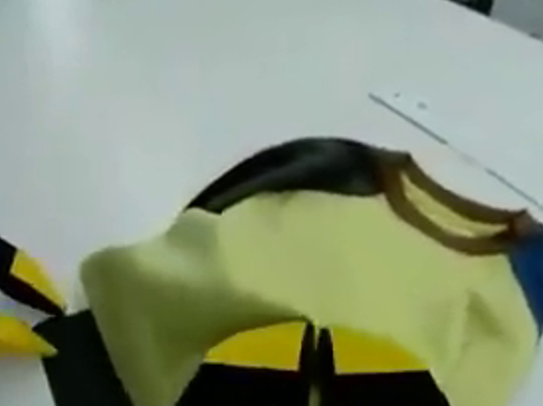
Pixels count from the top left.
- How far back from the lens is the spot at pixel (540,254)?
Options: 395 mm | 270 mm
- 270 mm
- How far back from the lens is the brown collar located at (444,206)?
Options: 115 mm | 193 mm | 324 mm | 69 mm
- 324 mm
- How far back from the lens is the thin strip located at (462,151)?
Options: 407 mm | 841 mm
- 407 mm
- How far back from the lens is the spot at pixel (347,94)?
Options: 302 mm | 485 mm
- 485 mm
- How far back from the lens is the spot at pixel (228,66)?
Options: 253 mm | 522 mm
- 522 mm
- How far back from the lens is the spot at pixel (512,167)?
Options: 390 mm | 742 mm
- 390 mm
